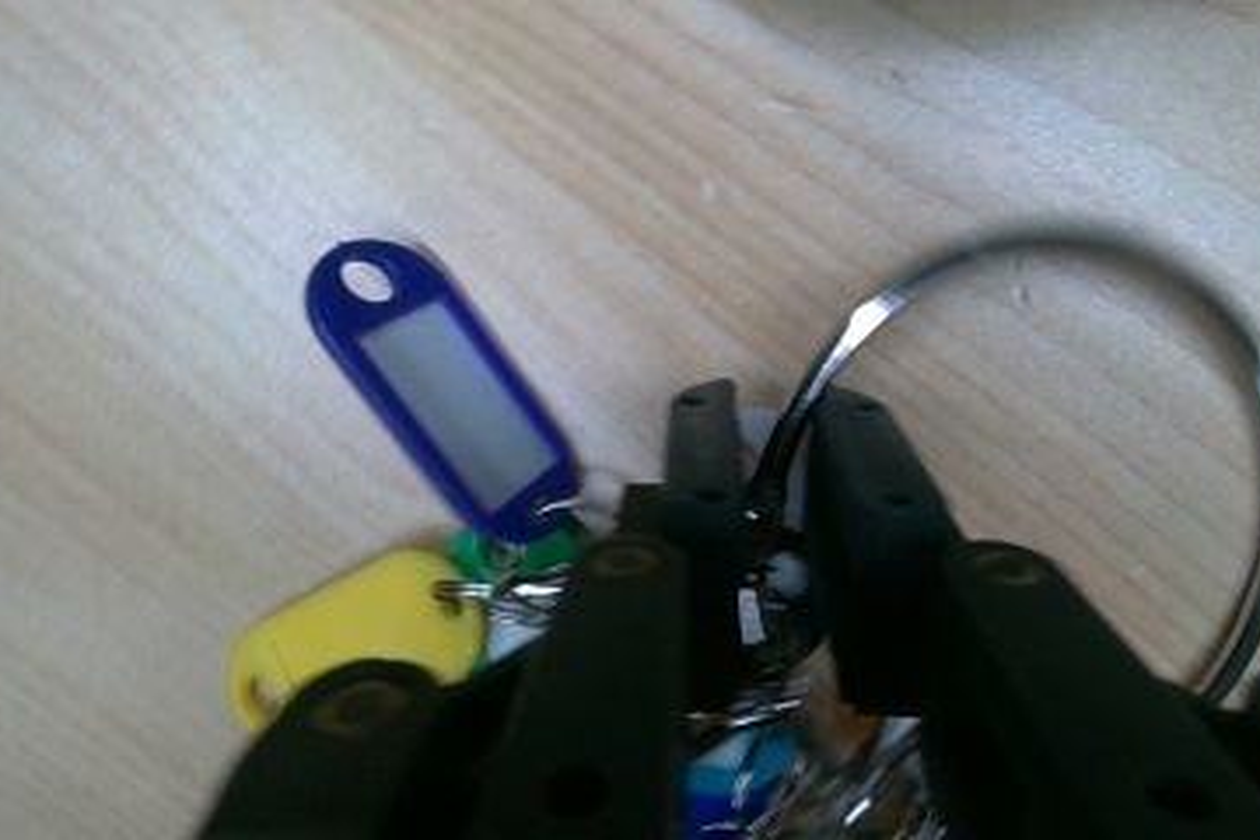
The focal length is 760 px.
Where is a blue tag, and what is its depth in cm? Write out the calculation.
Location: (442, 390)
Edge pixels: (336, 246), (552, 530)
Size in pixels = sqrt((552 - 336)^2 + (530 - 246)^2) = 357 px
Actual size: about 4.8 cm
Distance = focal length * actual size / size in pixels = 760 * 4.8 / 357 = 10.2 cm
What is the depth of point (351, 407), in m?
0.115
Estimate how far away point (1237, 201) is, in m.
0.110
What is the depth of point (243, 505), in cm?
11.8
